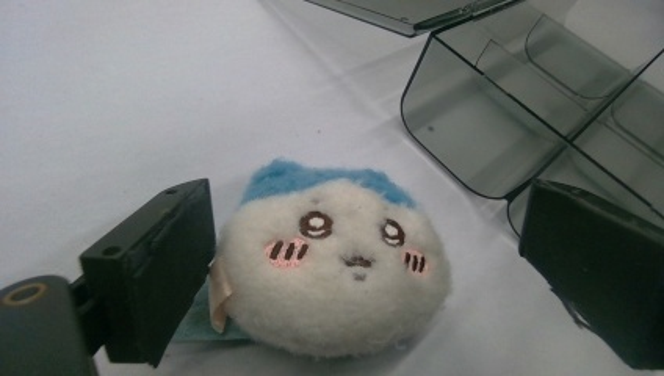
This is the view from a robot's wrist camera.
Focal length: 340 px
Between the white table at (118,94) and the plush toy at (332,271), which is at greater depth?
The white table
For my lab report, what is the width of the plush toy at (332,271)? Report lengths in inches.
2.5 in
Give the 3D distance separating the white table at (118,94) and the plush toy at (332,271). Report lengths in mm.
116 mm
